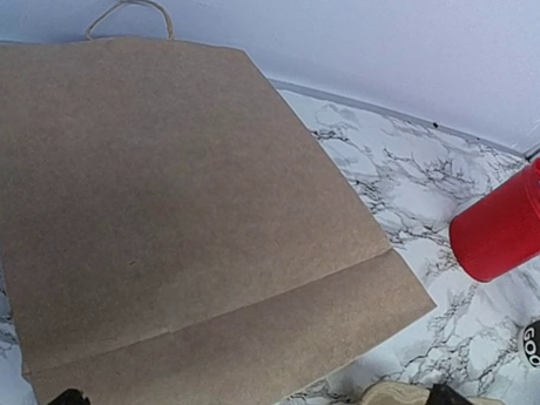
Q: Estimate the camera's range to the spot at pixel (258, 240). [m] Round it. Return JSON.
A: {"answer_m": 0.24}
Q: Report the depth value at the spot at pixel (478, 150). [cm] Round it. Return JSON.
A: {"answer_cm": 66}
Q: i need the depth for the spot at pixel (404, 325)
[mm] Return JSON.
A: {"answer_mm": 249}
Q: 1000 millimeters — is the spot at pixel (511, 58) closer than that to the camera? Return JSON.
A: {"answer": true}
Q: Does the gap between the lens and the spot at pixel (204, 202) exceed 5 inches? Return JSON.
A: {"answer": true}
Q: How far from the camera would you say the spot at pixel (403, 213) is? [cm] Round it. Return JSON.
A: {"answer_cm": 48}
